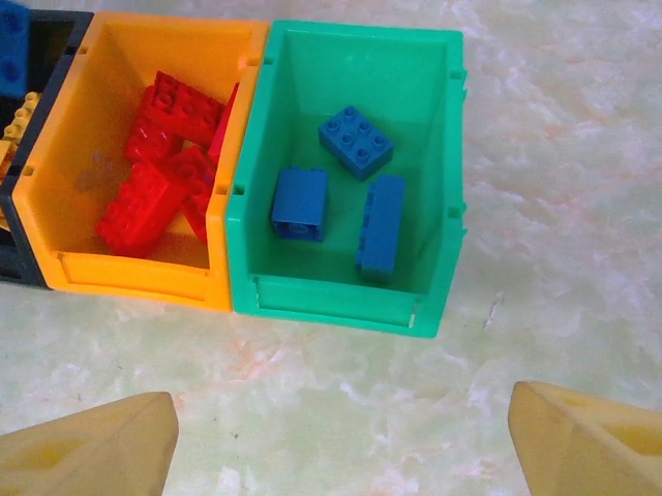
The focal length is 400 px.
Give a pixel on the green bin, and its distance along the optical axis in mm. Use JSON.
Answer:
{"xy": [331, 300], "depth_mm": 231}

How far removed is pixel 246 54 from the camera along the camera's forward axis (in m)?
0.27

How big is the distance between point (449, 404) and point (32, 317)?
28.8cm

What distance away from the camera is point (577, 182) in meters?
0.29

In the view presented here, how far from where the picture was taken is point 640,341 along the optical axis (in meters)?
0.25

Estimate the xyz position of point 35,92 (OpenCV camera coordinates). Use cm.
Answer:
(-23.9, -12.6, 32.0)

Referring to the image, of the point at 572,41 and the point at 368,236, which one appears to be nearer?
the point at 368,236

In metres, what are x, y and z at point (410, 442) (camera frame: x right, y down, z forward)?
(0.046, 0.116, 0.240)

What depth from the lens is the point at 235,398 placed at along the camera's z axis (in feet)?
0.83

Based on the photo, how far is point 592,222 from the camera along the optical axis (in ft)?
0.92

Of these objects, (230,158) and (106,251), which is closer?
(230,158)

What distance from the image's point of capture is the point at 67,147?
0.24 meters

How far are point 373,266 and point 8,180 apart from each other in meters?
0.21

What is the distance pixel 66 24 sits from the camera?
0.876ft

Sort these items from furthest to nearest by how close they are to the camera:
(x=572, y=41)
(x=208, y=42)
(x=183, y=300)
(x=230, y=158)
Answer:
(x=572, y=41), (x=208, y=42), (x=183, y=300), (x=230, y=158)

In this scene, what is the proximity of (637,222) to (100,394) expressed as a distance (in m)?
0.38

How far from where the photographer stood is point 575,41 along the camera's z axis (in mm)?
335

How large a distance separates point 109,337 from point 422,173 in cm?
24.5
